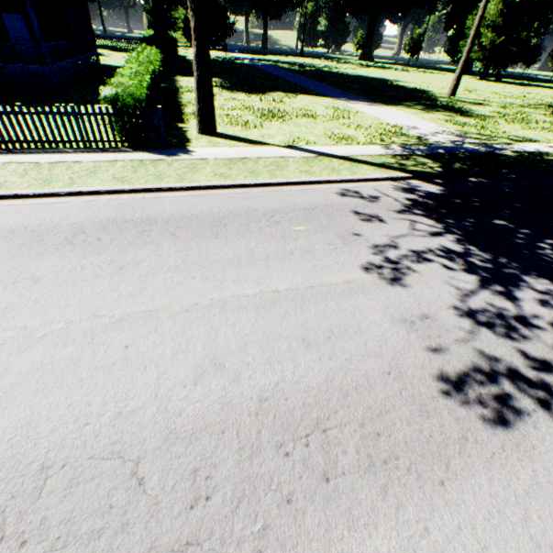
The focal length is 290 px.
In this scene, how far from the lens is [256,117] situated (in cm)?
1483

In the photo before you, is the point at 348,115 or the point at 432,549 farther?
the point at 348,115

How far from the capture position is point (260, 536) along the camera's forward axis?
261 cm

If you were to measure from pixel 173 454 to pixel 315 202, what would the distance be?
652cm

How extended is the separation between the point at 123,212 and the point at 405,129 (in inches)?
584

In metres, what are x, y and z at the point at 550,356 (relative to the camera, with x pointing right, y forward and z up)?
(4.11, 4.37, -1.19)

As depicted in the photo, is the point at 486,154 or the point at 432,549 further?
the point at 486,154

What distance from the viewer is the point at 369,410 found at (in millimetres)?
3535

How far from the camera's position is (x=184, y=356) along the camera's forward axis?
3.94m

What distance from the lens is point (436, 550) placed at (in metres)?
2.60

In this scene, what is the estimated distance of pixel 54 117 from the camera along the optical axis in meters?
8.98

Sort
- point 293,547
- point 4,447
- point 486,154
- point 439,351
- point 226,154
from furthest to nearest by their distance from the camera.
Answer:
point 486,154, point 226,154, point 439,351, point 4,447, point 293,547

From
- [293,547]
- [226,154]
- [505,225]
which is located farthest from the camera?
[226,154]

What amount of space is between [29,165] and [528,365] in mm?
12030

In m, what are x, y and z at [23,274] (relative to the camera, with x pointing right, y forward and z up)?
(-4.23, 4.95, 0.04)

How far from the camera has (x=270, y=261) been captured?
5681mm

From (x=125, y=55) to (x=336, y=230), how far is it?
4419 centimetres

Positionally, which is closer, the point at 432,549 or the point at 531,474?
the point at 432,549

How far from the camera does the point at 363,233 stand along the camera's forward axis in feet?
22.2

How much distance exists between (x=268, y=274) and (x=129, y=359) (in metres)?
2.58

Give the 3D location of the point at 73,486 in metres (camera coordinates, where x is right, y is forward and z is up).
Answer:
(-1.89, 2.79, -1.96)

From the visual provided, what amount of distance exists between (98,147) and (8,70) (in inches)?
502

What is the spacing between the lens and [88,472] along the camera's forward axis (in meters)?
2.88
